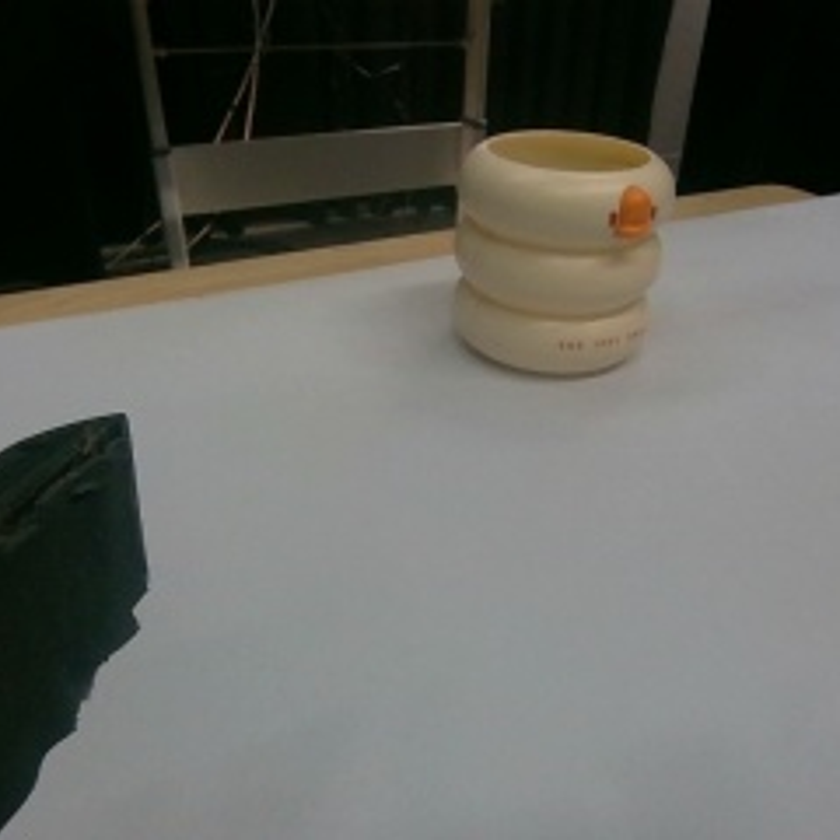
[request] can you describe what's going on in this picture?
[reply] a cream container made of three stacked rounded rings, with a little orange beak on it, sits on a pale tabletop. a dark, ragged-edged piece pokes in from the left, probably part of the gripper. behind the table there's a metal frame against a dark background.
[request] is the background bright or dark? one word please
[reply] dark
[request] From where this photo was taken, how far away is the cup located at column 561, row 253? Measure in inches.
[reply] 13 inches
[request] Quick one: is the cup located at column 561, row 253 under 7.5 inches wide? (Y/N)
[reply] Y
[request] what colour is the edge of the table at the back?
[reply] light wood brown
